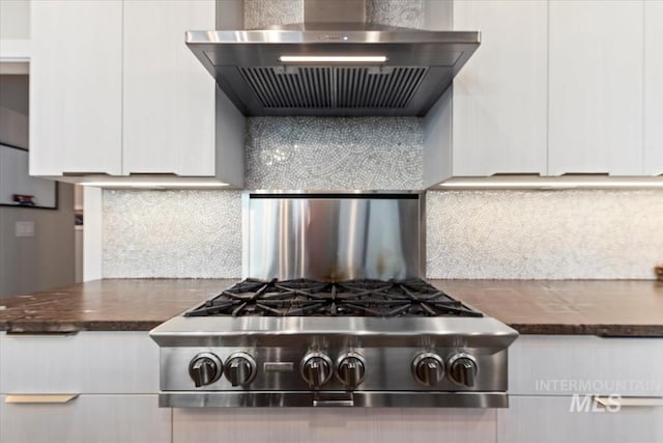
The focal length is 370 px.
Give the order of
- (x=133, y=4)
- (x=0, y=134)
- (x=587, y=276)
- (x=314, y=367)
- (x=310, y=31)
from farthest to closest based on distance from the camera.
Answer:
(x=0, y=134) → (x=587, y=276) → (x=133, y=4) → (x=310, y=31) → (x=314, y=367)

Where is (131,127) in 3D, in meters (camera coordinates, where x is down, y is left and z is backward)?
(-0.34, 0.73, -1.34)

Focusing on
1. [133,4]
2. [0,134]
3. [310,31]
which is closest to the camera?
[310,31]

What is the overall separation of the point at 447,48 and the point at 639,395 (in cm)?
111

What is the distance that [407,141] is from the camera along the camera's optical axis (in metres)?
1.69

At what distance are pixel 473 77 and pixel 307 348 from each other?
3.56 ft

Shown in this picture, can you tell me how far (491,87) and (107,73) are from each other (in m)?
1.39

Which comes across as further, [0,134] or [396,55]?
[0,134]

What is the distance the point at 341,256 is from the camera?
66.1 inches

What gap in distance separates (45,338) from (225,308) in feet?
1.60

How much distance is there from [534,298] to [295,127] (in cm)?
119

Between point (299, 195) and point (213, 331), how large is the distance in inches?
33.7

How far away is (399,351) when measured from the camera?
95 centimetres

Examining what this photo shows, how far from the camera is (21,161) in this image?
2918mm

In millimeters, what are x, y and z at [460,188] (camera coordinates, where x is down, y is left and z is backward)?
(-147, -572, -1639)

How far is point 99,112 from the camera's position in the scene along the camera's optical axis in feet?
4.40

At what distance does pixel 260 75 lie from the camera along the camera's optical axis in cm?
129

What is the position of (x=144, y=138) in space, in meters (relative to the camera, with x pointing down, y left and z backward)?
(-0.30, 0.68, -1.34)

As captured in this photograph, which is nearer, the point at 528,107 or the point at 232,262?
the point at 528,107

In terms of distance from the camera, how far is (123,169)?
135cm

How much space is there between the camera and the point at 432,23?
61.0 inches

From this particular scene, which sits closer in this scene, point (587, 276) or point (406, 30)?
point (406, 30)

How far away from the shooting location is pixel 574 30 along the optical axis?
1325 mm
